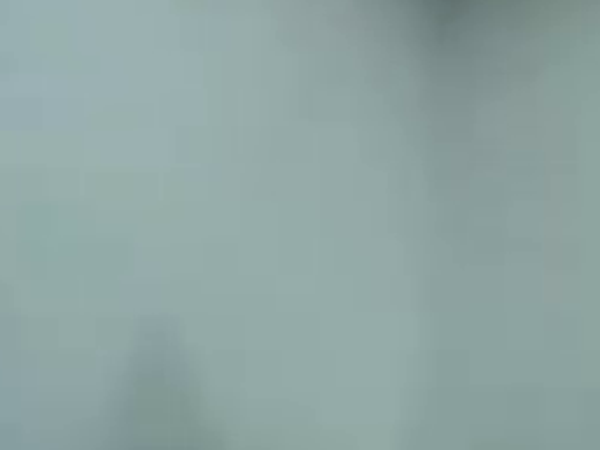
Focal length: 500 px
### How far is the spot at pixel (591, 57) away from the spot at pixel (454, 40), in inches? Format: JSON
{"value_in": 19.0}

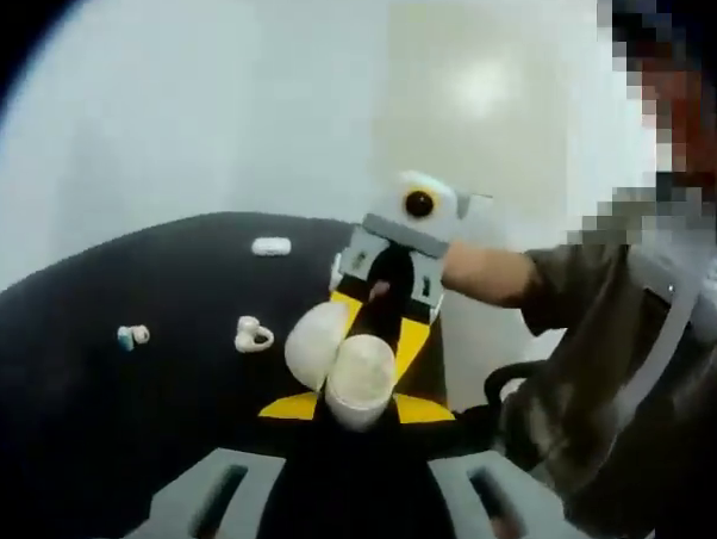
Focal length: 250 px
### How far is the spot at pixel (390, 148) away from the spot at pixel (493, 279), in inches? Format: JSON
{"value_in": 20.9}

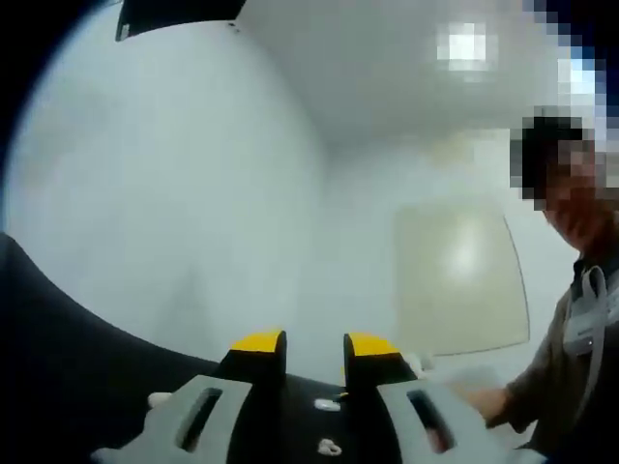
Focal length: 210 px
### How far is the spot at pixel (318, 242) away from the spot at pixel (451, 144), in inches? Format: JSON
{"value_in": 46.6}

